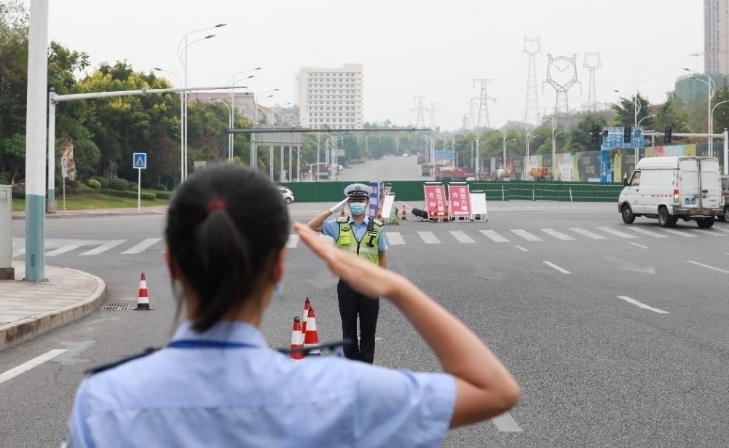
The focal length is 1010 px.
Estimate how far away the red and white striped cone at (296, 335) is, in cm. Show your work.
Endpoints: (296, 316), (296, 359)
Physical size ≈ 39.1 cm
Apparent size = 359 - 316 = 43 px
Depth = focal length × physical size / apparent size = 1010 × 39.1 / 43 = 918.4 cm
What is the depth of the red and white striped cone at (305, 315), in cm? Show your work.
Endpoints: (309, 299), (301, 331)
Physical size ≈ 31.4 cm
Apparent size = √((309 - 301)² + (331 - 299)²) = 33 px
Depth = focal length × physical size / apparent size = 1010 × 31.4 / 33 = 961.0 cm
